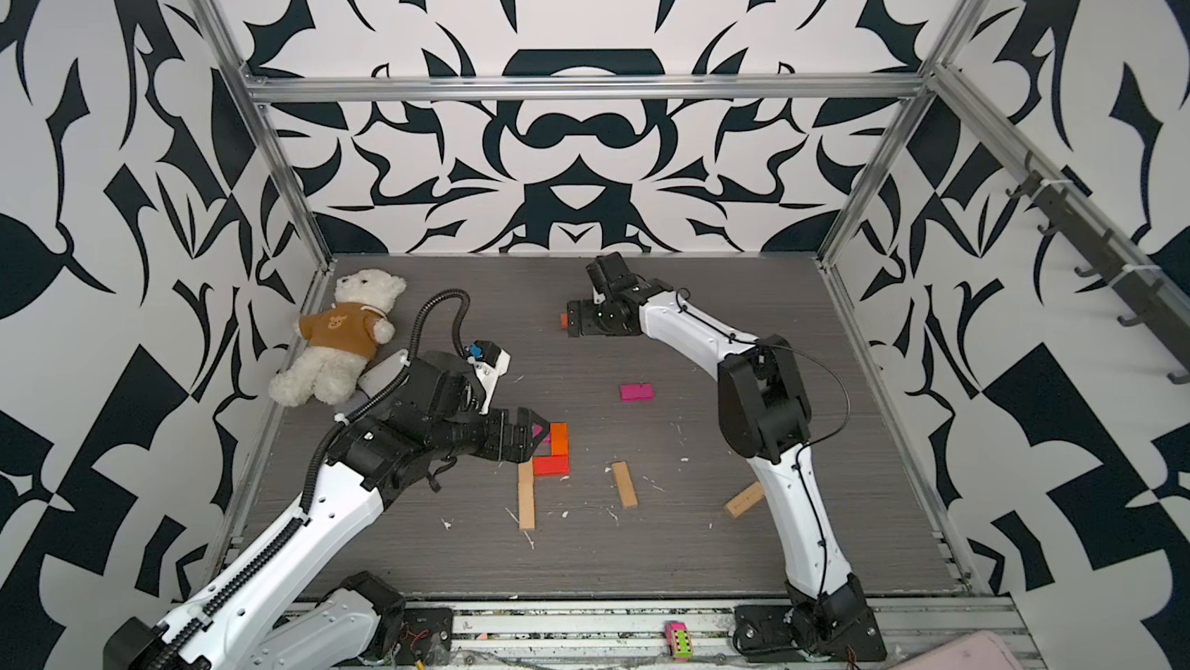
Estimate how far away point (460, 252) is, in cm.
126.4
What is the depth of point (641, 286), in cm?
80.9
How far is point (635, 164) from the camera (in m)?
1.097
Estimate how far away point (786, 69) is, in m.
0.941
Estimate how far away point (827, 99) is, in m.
0.989
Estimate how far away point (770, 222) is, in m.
1.216
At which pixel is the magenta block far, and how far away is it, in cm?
(629, 392), 100.0 cm
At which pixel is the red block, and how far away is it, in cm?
(555, 465), 91.3 cm
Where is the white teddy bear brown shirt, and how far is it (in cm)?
(341, 338), 99.6 cm
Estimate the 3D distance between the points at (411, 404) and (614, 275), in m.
0.404
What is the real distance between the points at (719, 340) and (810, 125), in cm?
61.8
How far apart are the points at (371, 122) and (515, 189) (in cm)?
31.0
